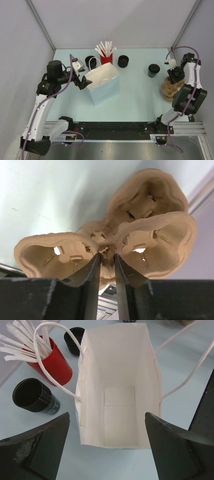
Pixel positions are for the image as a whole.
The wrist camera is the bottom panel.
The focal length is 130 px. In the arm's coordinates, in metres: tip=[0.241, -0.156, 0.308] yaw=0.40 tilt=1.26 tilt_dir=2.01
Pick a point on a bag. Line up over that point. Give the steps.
Bag: at (113, 360)
Going straight down, the gripper lands at: (117, 439)
Offset right in the image ≈ 0.004 m
Offset up in the image ≈ 0.182 m
Image right, in the arm's axes = (cos(yaw), sin(yaw)) = (cos(0.40), sin(0.40)) = (0.921, 0.389)
Image up, in the arm's axes = (-sin(yaw), cos(yaw)) = (-0.389, 0.921)
Move = offset right × image right + offset up × image up = 0.004 × (0.921, 0.389) + 0.182 × (-0.389, 0.921) = (-0.067, 0.169) m
Goal = tip + move = (0.241, -0.156) + (-0.067, 0.169) = (0.174, 0.013) m
Length of the move = √((-0.067)² + 0.169²) = 0.182 m
Lined up already (within 0.02 m)? 0.182 ≥ 0.02, so no
